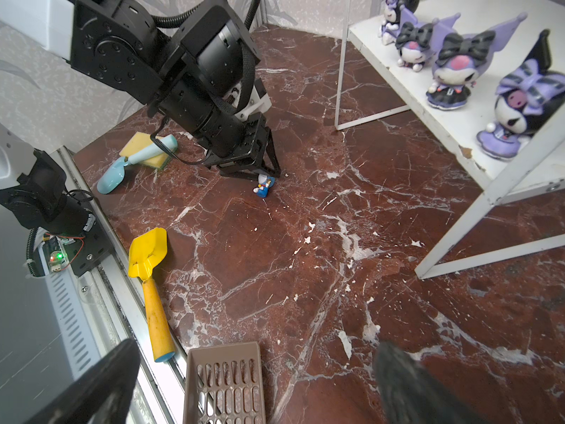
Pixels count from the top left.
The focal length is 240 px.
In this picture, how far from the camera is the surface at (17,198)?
28.8 cm.
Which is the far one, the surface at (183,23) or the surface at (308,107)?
The surface at (308,107).
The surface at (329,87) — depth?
55.7 cm.
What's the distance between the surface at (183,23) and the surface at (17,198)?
31.7 cm.
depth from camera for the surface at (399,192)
39.1 cm.
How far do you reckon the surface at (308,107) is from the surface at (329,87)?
7.6 cm.
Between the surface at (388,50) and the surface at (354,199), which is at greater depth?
The surface at (354,199).
